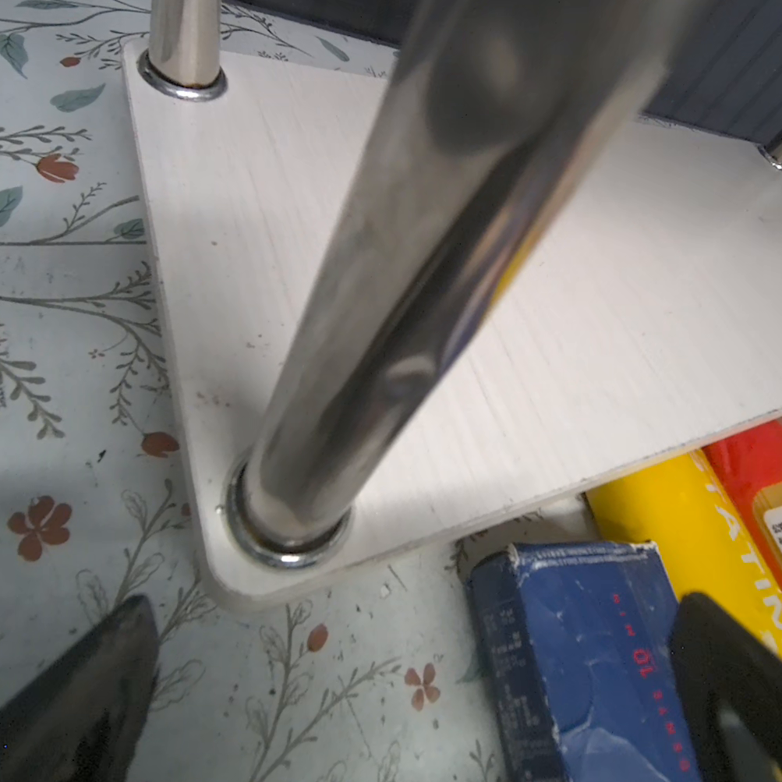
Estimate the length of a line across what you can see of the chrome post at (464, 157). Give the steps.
Real size ≈ 2.1 cm
Opposite edges: (383, 99), (551, 218)
Size in the image = √((551 − 383)² + (218 − 99)²) = 206 px
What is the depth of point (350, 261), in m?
0.06
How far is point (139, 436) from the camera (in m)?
0.18
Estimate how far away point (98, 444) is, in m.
0.18
